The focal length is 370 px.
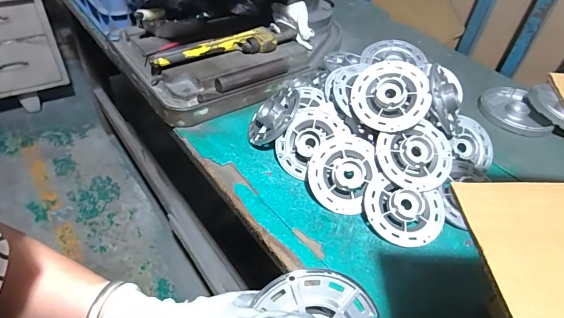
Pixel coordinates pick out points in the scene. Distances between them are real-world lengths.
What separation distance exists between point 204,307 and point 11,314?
15.2 cm

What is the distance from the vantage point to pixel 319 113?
22.64 inches

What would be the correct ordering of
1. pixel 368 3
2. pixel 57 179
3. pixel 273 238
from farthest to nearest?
pixel 57 179
pixel 368 3
pixel 273 238

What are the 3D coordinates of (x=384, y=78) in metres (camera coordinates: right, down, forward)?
(0.151, -0.118, 0.549)

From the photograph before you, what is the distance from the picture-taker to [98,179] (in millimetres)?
1467

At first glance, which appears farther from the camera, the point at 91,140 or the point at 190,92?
the point at 91,140

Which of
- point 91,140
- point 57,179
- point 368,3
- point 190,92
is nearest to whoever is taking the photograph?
point 190,92

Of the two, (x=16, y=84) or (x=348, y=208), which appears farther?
(x=16, y=84)

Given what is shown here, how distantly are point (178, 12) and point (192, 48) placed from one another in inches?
6.92

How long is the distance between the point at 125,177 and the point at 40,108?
0.657 metres

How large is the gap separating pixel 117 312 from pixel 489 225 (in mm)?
275

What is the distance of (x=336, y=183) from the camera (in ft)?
1.744

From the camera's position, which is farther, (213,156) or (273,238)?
(213,156)

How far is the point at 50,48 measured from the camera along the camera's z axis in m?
1.512

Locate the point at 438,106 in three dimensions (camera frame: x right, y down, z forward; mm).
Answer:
(229, -77, 547)

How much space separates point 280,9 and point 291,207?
465 mm

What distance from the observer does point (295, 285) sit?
28.3 cm

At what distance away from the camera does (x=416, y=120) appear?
0.536 m

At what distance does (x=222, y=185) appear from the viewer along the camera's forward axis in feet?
1.844

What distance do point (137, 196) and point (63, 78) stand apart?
705 millimetres

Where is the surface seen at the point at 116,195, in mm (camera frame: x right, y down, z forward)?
(-630, 138, 1422)

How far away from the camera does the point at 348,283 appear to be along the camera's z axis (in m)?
0.288

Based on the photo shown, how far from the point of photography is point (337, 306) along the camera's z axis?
287 mm
